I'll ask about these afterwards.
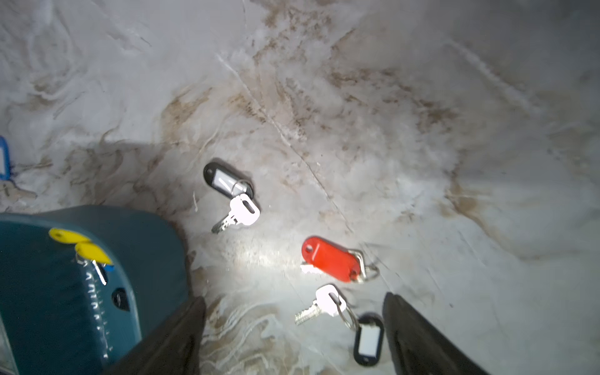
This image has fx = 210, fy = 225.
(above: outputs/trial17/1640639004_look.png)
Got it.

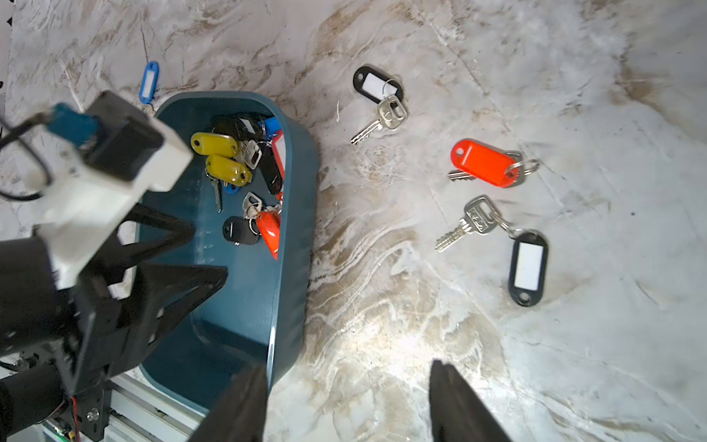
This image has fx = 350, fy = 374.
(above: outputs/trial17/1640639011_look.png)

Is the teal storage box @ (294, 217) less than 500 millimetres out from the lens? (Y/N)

Y

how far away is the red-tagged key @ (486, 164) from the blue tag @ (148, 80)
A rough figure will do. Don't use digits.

three hundred eighty-nine millimetres

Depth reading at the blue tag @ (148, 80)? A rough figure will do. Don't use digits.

four hundred three millimetres

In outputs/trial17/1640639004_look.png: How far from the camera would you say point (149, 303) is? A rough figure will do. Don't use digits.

one hundred fifty-six millimetres

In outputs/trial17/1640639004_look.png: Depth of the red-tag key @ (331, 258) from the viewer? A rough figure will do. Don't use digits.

one hundred seventy millimetres

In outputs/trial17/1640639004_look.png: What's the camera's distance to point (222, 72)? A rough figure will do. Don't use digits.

one hundred sixty-five millimetres

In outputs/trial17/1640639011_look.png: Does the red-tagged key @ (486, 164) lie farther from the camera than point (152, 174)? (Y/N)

Y

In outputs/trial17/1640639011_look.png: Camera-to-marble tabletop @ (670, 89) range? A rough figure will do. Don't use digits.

two hundred fourteen millimetres

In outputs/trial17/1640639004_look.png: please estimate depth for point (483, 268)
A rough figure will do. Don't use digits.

one hundred forty-nine millimetres

